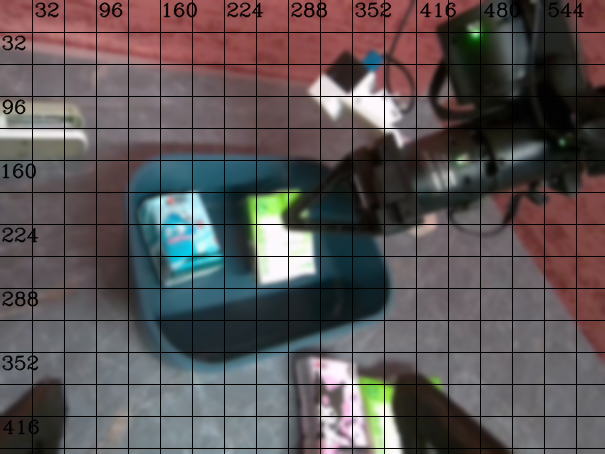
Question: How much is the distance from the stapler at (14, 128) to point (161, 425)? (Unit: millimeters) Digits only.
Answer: 248

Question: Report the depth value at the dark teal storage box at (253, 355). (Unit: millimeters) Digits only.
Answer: 241

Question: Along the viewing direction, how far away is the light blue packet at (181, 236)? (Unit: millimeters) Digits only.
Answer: 279

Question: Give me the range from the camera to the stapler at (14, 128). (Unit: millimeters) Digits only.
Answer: 239

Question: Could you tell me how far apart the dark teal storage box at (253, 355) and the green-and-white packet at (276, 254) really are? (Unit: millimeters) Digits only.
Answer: 95

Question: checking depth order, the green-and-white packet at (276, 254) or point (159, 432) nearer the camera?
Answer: point (159, 432)

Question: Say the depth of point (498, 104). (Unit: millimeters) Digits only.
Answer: 272

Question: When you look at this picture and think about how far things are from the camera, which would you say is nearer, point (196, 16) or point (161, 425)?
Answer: point (161, 425)

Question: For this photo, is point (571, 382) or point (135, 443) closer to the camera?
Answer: point (135, 443)

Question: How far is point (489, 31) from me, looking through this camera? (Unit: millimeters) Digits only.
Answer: 252

